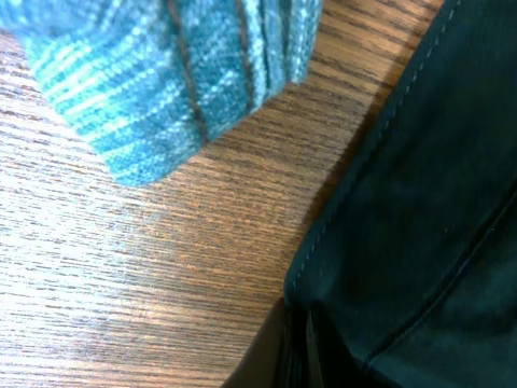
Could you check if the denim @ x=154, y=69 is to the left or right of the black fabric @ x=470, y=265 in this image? left
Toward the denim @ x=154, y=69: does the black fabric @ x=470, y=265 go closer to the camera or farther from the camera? closer
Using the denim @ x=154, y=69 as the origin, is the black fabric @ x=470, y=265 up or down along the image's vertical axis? down
